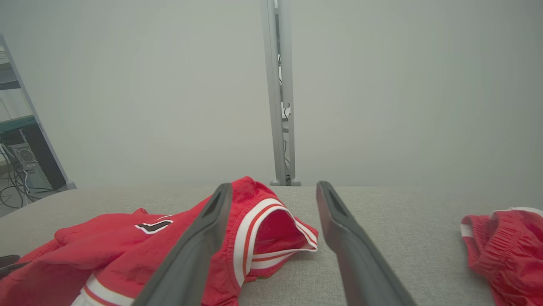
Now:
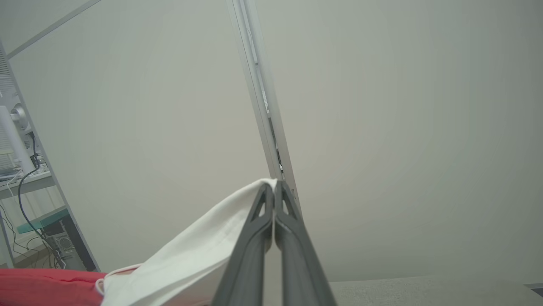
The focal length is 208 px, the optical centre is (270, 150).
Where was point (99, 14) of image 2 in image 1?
out of view
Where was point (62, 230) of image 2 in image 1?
[23, 141]
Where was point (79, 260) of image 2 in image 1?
[44, 176]
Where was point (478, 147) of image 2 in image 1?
[475, 82]
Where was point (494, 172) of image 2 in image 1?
[482, 110]
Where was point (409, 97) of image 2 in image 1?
[423, 18]
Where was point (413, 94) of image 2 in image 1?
[428, 14]
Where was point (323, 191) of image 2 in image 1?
[316, 112]
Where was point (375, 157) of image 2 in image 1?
[375, 81]
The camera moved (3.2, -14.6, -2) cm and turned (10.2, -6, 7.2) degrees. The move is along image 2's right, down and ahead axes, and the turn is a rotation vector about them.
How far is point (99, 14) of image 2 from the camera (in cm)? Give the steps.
In image 1: out of view, so can't triangulate
Depth ~ 55.7 cm
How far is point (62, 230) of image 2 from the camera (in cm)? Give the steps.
In image 1: (23, 141)
Lens distortion: too large to triangulate
Depth ~ 102.0 cm
